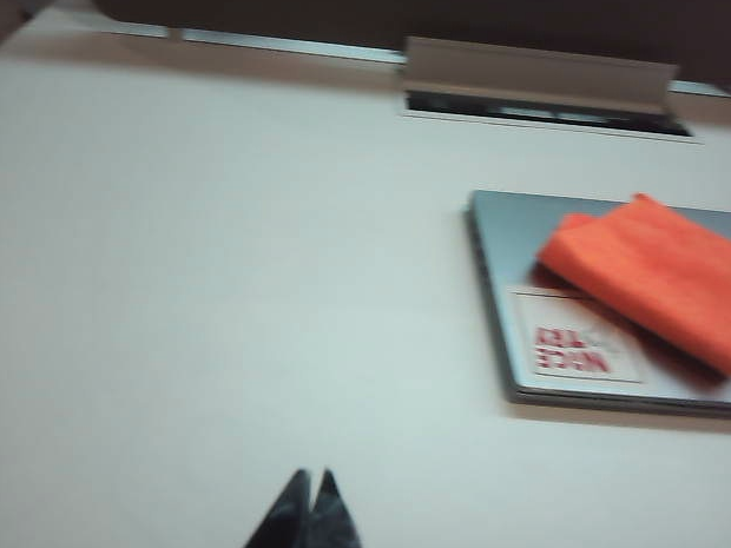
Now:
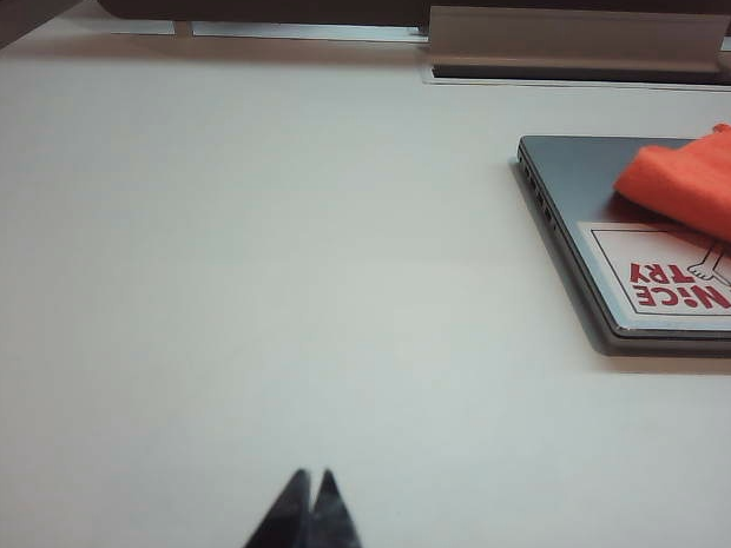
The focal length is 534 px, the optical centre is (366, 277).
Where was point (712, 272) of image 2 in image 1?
[599, 339]
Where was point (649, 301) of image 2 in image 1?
[545, 363]
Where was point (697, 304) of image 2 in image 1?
[581, 368]
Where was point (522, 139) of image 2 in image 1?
[473, 194]
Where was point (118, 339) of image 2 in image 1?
[128, 374]
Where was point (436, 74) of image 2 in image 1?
[409, 104]
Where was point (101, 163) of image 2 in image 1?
[104, 192]
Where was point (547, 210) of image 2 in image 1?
[484, 267]
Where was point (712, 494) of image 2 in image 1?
[565, 520]
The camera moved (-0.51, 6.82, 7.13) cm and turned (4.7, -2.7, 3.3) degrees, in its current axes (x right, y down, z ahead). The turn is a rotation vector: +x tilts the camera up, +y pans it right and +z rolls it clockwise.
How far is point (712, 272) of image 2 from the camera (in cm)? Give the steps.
In image 1: (599, 339)
Lens distortion: small
With the camera's turn undone = (599, 339) rotated by (-4.7, 2.7, -3.3) degrees = (637, 371)
Shift in y = 371 − 272 = 99 px
Pixels from centre = 371 − 277 = 94 px
Depth = (focal length × move down − pixels from centre × move ahead) / shift = (534 × 6.82 − 94 × 7.13) / 99 = (3641.88 − 670.22) / 99 = 2971.66 / 99 = 30.0 cm
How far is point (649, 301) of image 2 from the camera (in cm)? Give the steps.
In image 1: (545, 363)
Lens distortion: small
With the camera's turn undone = (545, 363) rotated by (-4.7, 2.7, -3.3) degrees = (583, 399)
Shift in y = 399 − 301 = 98 px
Pixels from centre = 399 − 277 = 122 px
Depth = (focal length × move down − pixels from centre × move ahead) / shift = (534 × 6.82 − 122 × 7.13) / 98 = (3641.88 − 869.86) / 98 = 2772.02 / 98 = 28.3 cm
